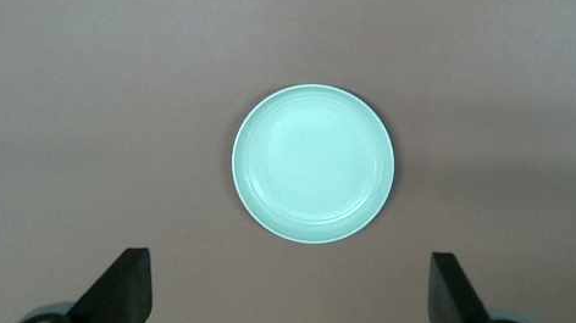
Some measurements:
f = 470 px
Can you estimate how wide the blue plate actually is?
~19.9 centimetres
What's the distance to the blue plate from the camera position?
~60.1 centimetres
